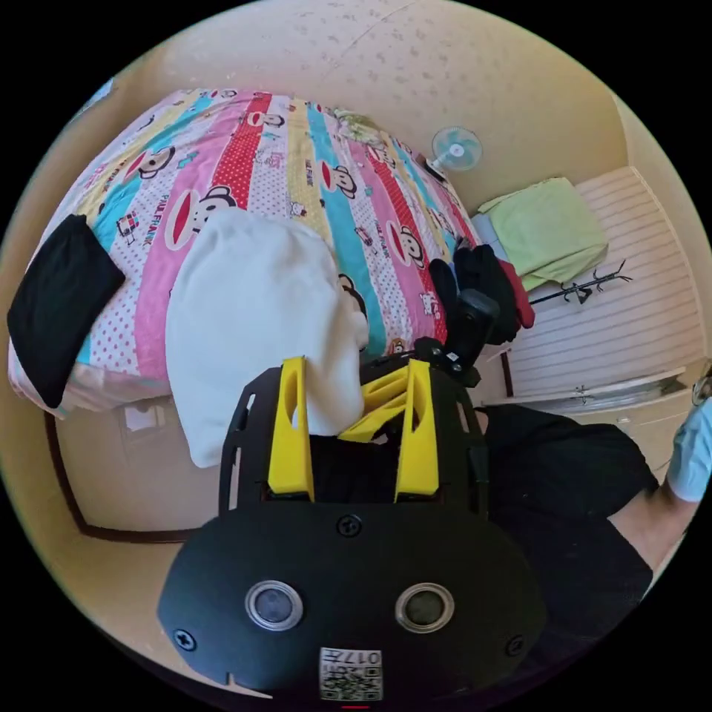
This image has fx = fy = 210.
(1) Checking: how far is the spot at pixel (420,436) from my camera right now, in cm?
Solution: Approximately 7.7 cm.
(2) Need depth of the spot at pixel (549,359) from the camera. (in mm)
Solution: Approximately 1794 mm.
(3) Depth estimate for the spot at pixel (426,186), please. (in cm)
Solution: Approximately 96.5 cm.
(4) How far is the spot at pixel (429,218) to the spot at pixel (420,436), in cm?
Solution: Approximately 111.0 cm.
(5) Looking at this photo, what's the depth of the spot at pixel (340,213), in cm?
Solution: Approximately 55.4 cm.
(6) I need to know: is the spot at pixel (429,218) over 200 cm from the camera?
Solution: No.
